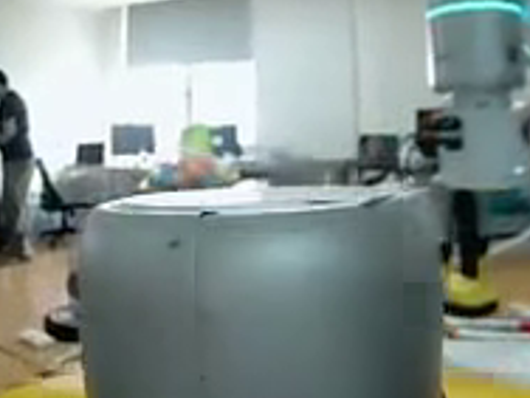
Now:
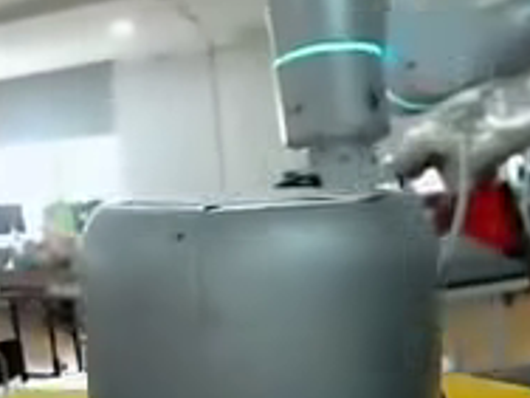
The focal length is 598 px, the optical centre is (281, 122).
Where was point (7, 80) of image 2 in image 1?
[145, 4]
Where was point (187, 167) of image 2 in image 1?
[322, 96]
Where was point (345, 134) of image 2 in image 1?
[484, 83]
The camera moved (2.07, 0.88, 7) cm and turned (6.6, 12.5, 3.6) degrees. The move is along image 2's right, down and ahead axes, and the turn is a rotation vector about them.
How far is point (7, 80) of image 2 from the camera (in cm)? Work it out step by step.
Match in image 1: (145, 4)
Lens distortion: too large to triangulate
Depth by eye ≈ 510.4 cm
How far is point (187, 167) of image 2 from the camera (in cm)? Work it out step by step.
Match in image 1: (322, 96)
Lens distortion: small
Without the rotation = (322, 96) rotated by (-6.6, -12.5, -3.6) degrees = (191, 167)
Parallax in x = 191 - 187 = 4 px, too small to triangulate
Depth by eye ≈ 486.7 cm
